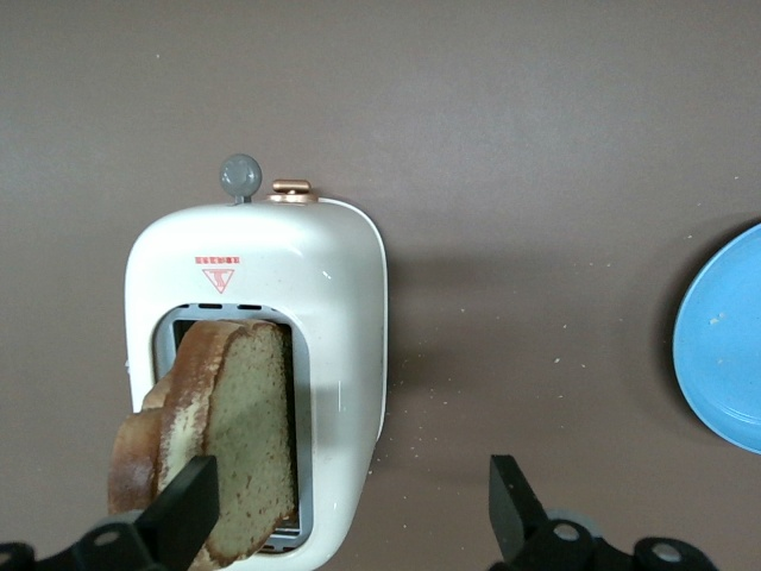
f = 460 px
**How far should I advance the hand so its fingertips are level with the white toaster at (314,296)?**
Around 7.6 centimeters forward.

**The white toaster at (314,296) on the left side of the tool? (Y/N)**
Y

